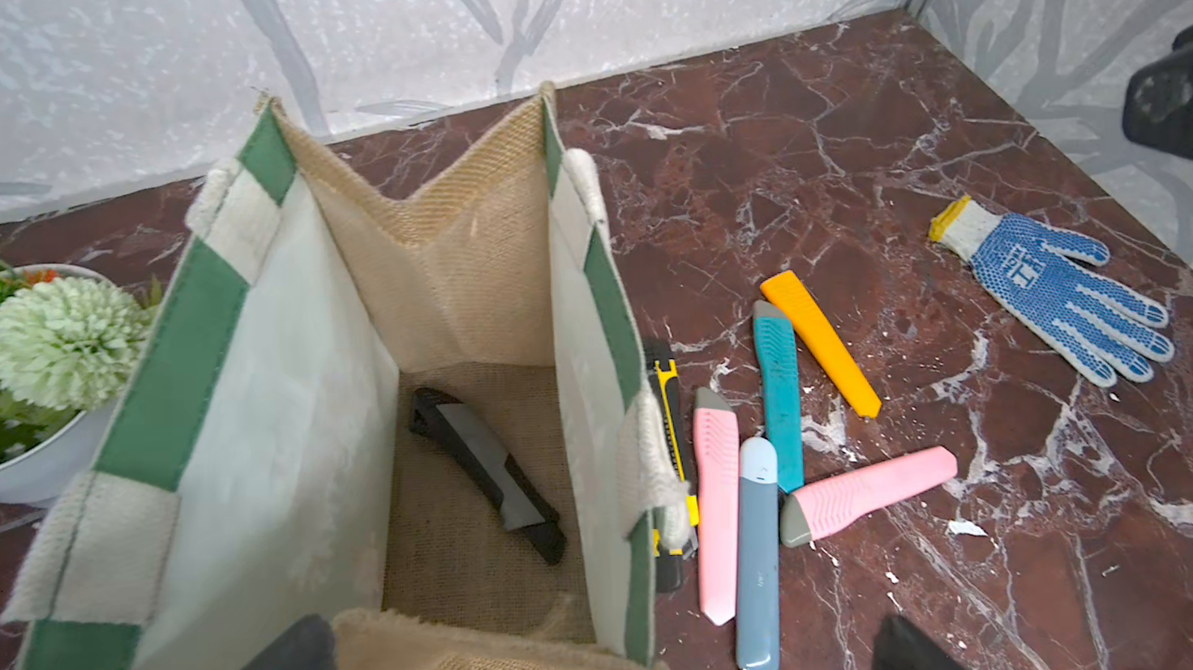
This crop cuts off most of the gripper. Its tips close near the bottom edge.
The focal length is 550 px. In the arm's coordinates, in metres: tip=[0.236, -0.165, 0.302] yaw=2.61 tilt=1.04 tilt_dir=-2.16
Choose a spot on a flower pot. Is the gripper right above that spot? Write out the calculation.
Flower pot: at (31, 477)
Spot straight below the gripper: (589, 669)
Error right in the picture ≈ -0.291 m
Error up in the picture ≈ 0.092 m
Picture right, in the arm's axes = (cos(yaw), sin(yaw)) = (cos(2.61), sin(2.61)) = (-0.862, 0.507)
Picture up, in the arm's axes = (-sin(yaw), cos(yaw)) = (-0.507, -0.862)
Move = error right · picture right + error up · picture up = -0.291 · (-0.862, 0.507) + 0.092 · (-0.507, -0.862) = (0.204, -0.227) m
New position = tip + move = (0.236, -0.165) + (0.204, -0.227) = (0.440, -0.392) m
Length of the move = √(0.204² + (-0.227)²) = 0.305 m
Lined up (within 0.02 m)? 0.305 ≥ 0.02, so no
